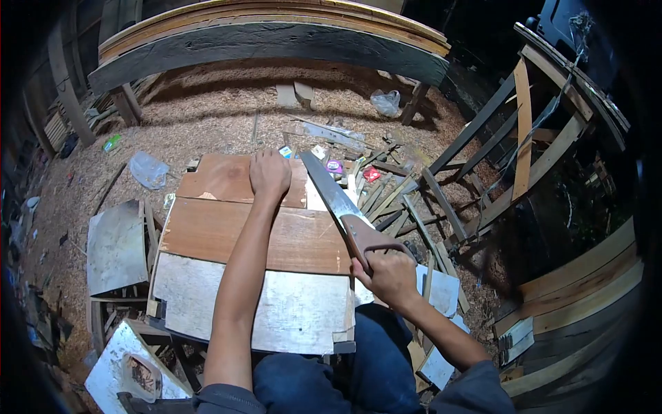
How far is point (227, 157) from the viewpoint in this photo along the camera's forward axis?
0.447 meters

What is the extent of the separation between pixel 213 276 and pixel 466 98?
123.23 inches

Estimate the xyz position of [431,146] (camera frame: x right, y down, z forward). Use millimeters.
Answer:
(682, -398, 1217)

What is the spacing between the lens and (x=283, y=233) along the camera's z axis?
39.0cm

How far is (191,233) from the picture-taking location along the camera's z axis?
0.349 meters

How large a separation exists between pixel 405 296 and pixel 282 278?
21.0cm

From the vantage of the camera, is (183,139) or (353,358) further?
(183,139)

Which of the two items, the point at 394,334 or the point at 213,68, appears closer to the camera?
the point at 394,334

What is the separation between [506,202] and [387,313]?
0.586 m

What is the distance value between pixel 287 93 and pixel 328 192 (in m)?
0.940

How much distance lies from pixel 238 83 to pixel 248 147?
513mm

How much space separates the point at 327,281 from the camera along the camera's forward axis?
1.189 ft

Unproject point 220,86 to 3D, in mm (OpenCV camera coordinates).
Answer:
(-643, -737, 1028)

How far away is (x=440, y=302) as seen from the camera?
704 millimetres

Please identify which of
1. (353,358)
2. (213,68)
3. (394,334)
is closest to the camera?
(353,358)

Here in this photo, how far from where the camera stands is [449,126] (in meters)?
1.439

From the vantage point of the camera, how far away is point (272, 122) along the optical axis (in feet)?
3.451

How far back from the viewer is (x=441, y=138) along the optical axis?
4.272 feet

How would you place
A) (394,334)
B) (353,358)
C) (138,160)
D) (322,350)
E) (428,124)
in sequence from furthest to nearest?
1. (428,124)
2. (138,160)
3. (394,334)
4. (353,358)
5. (322,350)

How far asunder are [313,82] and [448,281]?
129.5 cm

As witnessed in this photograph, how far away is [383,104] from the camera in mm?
1189

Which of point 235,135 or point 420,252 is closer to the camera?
point 420,252

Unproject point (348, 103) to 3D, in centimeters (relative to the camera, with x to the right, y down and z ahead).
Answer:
(13.7, -63.1, 118.7)
